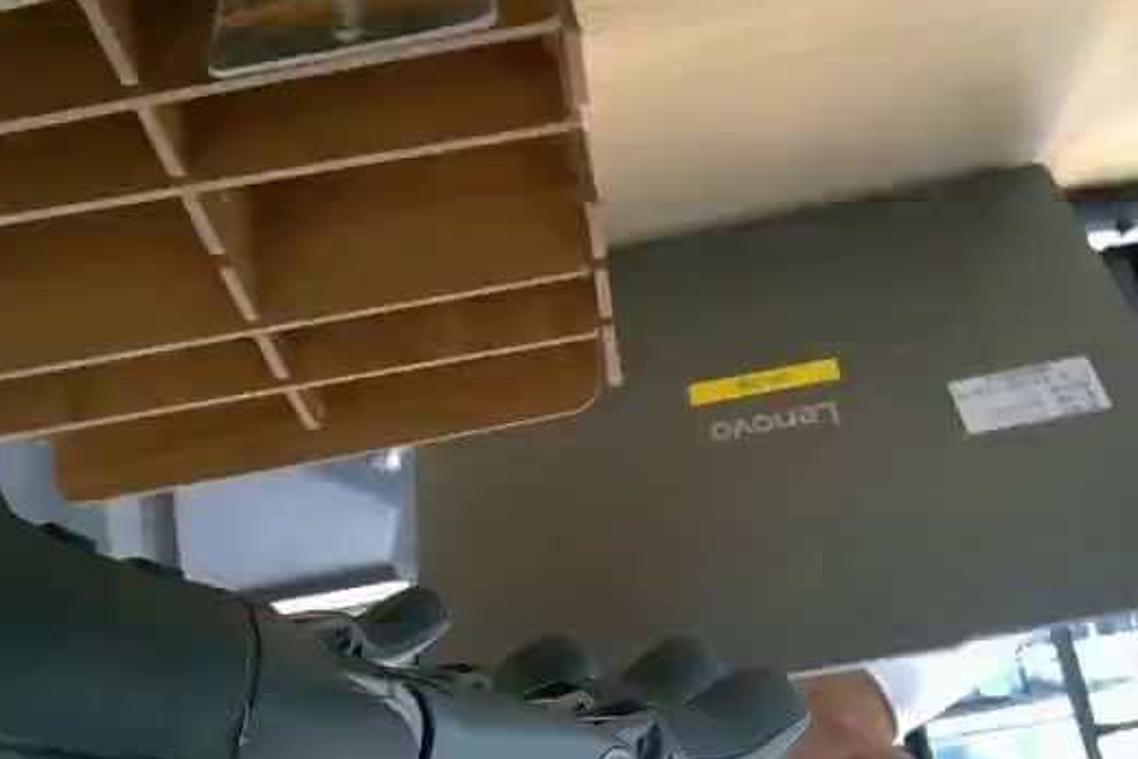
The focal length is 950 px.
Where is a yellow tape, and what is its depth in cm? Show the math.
Position in the image: (814, 374)
Edges: (690, 395), (841, 368)
Size in the image = √((841 − 690)² + (395 − 368)²) = 153 px
Actual size ≈ 7.5 cm
Distance from the camera = focal length × actual size ÷ size in the image = 950 × 7.5 ÷ 153 = 46.6 cm
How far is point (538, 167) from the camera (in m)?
0.294
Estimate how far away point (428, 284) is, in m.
0.277
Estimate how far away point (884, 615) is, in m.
0.400
